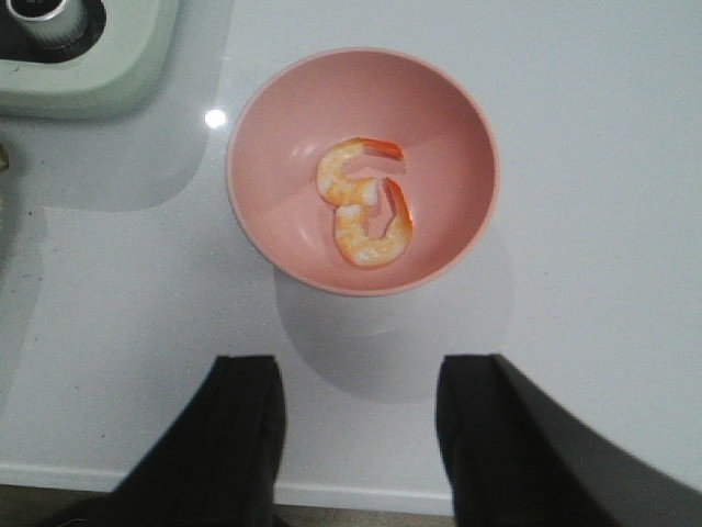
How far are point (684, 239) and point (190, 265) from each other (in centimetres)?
29.3

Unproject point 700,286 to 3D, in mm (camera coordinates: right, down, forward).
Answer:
(205, 21, 318)

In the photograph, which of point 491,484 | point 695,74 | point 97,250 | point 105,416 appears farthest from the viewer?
point 695,74

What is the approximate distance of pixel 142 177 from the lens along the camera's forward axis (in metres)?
0.328

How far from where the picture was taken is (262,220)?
0.282 metres

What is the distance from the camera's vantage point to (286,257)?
274 millimetres

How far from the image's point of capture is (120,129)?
0.337 metres

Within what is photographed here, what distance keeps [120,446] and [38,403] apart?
0.050m

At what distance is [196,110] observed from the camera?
343mm

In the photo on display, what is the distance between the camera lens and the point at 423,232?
303 mm

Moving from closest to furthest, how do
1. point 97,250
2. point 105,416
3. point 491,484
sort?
point 491,484, point 105,416, point 97,250

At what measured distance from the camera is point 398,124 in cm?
31.6

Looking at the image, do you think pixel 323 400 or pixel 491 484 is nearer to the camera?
pixel 491 484

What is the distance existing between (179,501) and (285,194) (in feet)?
0.793

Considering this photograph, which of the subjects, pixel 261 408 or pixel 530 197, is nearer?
pixel 261 408

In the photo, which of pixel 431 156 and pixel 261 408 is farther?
pixel 431 156

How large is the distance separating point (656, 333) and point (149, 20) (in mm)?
328

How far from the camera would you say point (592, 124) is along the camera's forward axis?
0.349 meters

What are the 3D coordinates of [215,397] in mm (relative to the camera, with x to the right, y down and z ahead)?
(-23, 26, 96)

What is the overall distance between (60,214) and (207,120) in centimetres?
10.3

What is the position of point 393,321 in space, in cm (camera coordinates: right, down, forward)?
(2.6, 4.0, 30.5)

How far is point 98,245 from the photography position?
31.4 cm
